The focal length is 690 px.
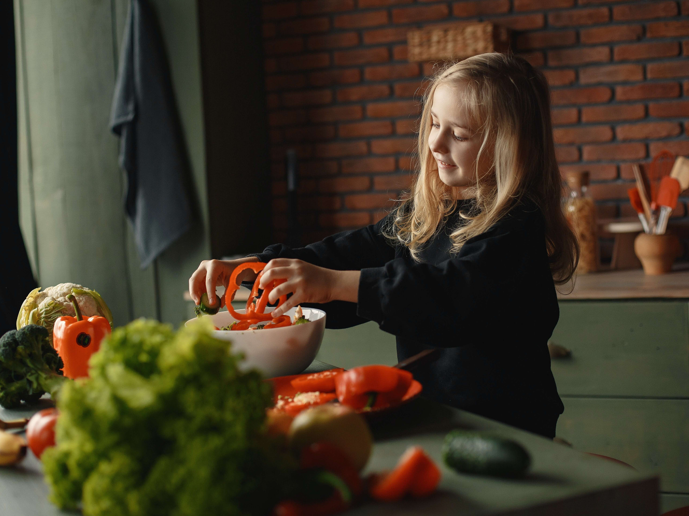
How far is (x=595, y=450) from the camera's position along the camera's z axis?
2.05 meters

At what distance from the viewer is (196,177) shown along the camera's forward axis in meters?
2.46

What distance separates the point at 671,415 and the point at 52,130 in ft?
7.61

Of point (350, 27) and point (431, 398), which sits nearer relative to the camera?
point (431, 398)

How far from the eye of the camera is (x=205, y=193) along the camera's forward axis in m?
2.46

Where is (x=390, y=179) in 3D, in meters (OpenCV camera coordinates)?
(0.18, -0.32, 2.77)

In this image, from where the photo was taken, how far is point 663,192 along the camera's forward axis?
7.45ft

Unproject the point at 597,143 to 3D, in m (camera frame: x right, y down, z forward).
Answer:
(0.92, -0.42, 2.54)

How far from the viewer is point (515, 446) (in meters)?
0.69

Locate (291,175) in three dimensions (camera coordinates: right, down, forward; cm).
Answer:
(-21, -32, 269)

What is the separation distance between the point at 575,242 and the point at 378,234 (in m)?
0.43

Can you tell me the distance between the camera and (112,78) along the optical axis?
8.23 ft

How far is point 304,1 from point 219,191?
34.5 inches

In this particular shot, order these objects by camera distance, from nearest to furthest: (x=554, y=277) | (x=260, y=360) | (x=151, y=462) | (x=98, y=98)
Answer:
(x=151, y=462) < (x=260, y=360) < (x=554, y=277) < (x=98, y=98)

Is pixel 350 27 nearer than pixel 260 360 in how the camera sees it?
No

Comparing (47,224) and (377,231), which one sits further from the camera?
(47,224)

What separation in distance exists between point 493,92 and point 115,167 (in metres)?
1.66

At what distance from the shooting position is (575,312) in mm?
2028

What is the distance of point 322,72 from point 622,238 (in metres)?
1.32

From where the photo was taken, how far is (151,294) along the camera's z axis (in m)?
2.57

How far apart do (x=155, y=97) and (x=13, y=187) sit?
0.59m

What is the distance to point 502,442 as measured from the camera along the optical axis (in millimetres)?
696

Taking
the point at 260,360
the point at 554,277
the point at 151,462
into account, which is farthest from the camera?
the point at 554,277
